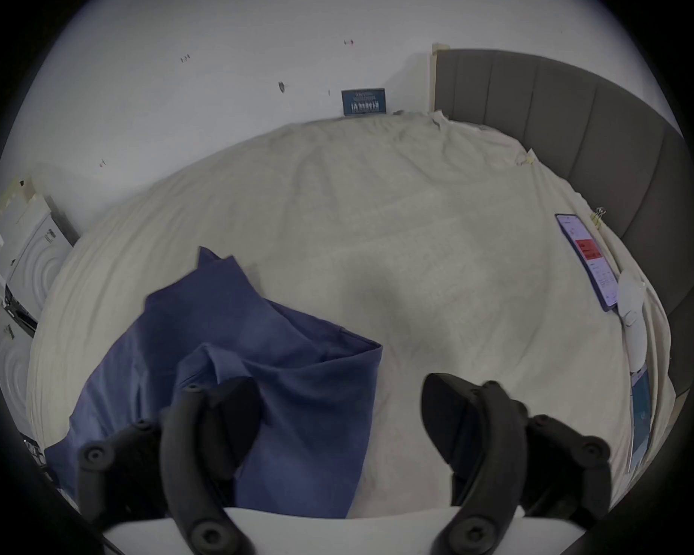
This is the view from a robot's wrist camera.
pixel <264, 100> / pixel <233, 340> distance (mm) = 873
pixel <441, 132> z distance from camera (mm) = 422
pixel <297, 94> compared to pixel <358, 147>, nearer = pixel <358, 147>
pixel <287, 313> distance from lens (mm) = 170
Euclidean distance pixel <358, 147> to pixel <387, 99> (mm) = 556
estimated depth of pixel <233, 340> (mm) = 160
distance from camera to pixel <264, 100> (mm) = 588
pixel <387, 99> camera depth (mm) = 667
